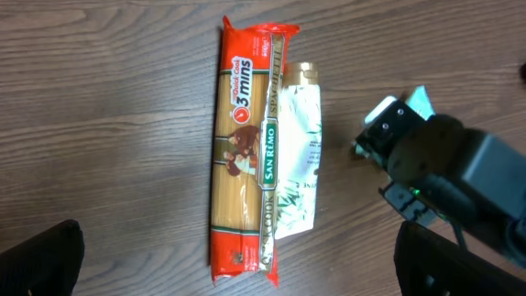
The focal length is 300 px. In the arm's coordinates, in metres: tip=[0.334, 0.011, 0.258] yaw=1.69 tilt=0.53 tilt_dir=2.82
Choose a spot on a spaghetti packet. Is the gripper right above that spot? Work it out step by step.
Spaghetti packet: pixel (254, 44)
Where the gripper would land: (177, 164)
Offset right in the image ~ 0.081 m
Offset up in the image ~ 0.137 m
Image right, in the arm's axes = (cos(yaw), sin(yaw)) = (cos(1.69), sin(1.69)) = (-0.119, 0.993)
Image up, in the arm's axes = (-sin(yaw), cos(yaw)) = (-0.993, -0.119)
Move = offset right * image right + offset up * image up = 0.081 * (-0.119, 0.993) + 0.137 * (-0.993, -0.119) = (-0.146, 0.064) m
Goal = tip + move = (0.334, 0.011) + (-0.146, 0.064) = (0.188, 0.075) m
Distance to move = sqrt((-0.146)**2 + 0.064**2) = 0.159 m
Lined up (within 0.02 m)? 0.159 >= 0.02, so no
